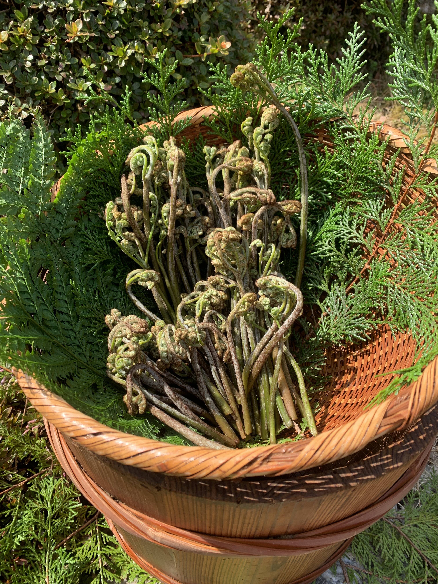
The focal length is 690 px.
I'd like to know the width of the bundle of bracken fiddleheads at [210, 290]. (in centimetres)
Looks like 14.5 centimetres.
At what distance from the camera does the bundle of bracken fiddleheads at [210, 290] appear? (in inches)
The camera is 22.1 inches from the bundle of bracken fiddleheads at [210, 290].
